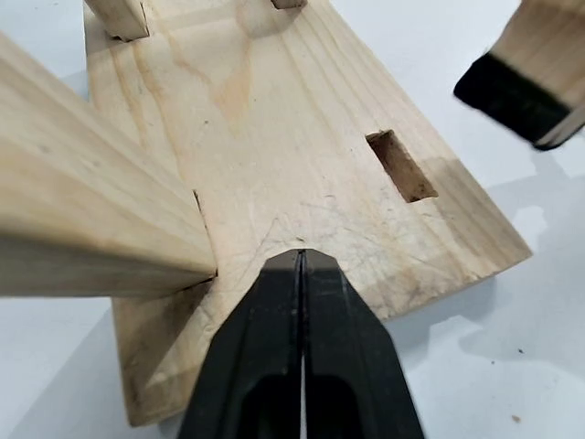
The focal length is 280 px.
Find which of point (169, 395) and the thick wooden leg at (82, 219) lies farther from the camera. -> That's point (169, 395).
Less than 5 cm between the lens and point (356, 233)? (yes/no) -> No
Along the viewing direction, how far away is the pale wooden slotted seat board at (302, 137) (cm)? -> Roughly 12.9 cm.
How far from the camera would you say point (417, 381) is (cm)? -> 9.7 cm from the camera.
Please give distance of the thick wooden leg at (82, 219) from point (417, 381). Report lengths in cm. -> 10.7 cm or so.
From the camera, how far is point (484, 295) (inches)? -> Estimated at 4.3 in.
